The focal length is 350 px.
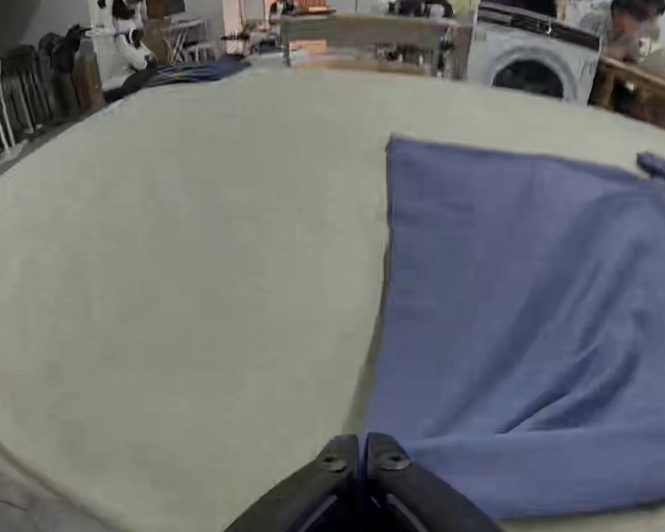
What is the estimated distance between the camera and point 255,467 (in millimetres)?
165

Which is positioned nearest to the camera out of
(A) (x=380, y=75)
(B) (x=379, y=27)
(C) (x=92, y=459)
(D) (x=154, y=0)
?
(C) (x=92, y=459)

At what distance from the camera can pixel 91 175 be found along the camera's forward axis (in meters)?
0.428

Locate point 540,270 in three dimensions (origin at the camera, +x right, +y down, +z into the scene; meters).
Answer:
(0.176, 0.002, 0.264)

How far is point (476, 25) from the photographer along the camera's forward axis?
1159 mm

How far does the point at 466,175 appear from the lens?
0.379 meters

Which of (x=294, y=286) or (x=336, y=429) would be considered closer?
(x=336, y=429)

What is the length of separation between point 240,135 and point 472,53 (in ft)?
4.120

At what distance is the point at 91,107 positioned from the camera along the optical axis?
361.7 centimetres

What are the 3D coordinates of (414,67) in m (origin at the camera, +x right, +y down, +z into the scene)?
(0.461, -1.169, 1.819)

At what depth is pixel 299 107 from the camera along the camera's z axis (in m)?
0.609

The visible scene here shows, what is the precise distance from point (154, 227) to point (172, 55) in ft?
15.232

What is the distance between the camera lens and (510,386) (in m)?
0.192

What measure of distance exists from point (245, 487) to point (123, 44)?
4.056 metres

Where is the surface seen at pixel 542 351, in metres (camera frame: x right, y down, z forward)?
(0.143, 0.058, 0.208)

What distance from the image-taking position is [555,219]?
1.037 feet

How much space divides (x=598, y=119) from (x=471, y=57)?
70.1 centimetres

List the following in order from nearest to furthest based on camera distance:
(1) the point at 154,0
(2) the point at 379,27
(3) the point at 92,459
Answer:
(3) the point at 92,459
(2) the point at 379,27
(1) the point at 154,0

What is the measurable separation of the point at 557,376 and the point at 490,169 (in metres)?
0.281

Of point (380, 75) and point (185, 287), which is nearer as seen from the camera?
point (185, 287)

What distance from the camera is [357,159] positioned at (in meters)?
0.423
